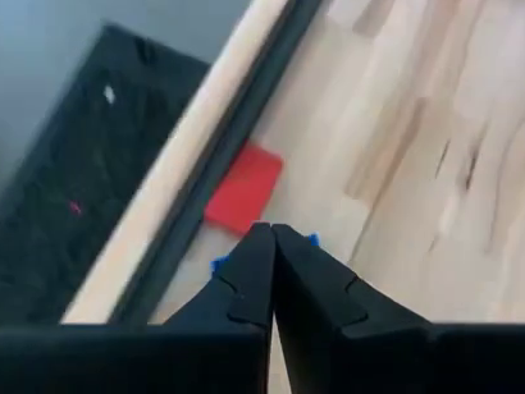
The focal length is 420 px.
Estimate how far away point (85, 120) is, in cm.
56.9
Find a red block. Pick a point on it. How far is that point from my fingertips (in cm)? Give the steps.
Where the fingertips would meet: pixel (271, 239), depth: about 11.0 cm
Red block: pixel (245, 187), depth: about 26.1 cm
Forward = object depth - fingertip depth = 26.1 - 11.0 = 15.1 cm
Right of the fingertips: about -0.3 cm
Down from the fingertips: about -0.7 cm
Distance = sqrt(forward^2 + right^2 + down^2) = sqrt(15.1^2 + (-0.3)^2 + (-0.7)^2) = 15.1 cm
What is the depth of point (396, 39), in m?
0.31
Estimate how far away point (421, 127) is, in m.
0.29
